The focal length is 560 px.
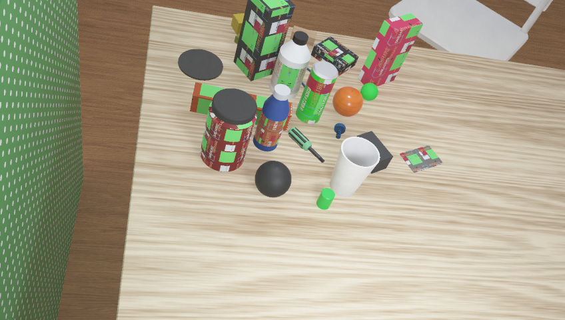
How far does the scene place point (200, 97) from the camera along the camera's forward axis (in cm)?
107.8

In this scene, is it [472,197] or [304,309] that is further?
[472,197]

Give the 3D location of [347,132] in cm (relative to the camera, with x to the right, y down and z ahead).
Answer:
(13.8, -5.9, 118.1)

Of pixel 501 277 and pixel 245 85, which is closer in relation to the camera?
pixel 501 277

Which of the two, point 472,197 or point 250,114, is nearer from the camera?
point 250,114

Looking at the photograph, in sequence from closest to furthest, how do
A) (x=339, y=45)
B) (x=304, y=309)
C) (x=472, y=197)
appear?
(x=304, y=309), (x=472, y=197), (x=339, y=45)

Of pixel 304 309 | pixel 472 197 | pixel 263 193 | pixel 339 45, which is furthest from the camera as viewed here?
pixel 339 45

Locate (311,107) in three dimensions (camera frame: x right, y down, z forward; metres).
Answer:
(0.059, -0.106, 1.127)

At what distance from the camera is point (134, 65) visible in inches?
85.15

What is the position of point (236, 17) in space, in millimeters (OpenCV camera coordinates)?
(-107, -330, 1287)

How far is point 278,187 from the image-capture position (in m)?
0.976

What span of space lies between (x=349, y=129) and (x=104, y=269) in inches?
33.79

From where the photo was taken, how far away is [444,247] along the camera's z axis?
104.4 cm

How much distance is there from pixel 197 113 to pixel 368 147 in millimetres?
346

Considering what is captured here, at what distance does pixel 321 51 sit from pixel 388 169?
13.35 inches

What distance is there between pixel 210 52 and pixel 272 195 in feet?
1.360

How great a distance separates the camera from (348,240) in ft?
3.277

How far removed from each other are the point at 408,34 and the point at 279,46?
282mm

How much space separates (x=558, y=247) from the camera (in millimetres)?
1116

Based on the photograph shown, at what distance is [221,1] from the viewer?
2.573 meters

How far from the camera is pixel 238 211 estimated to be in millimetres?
980

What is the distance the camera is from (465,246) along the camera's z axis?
1.057m

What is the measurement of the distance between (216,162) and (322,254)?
0.820ft
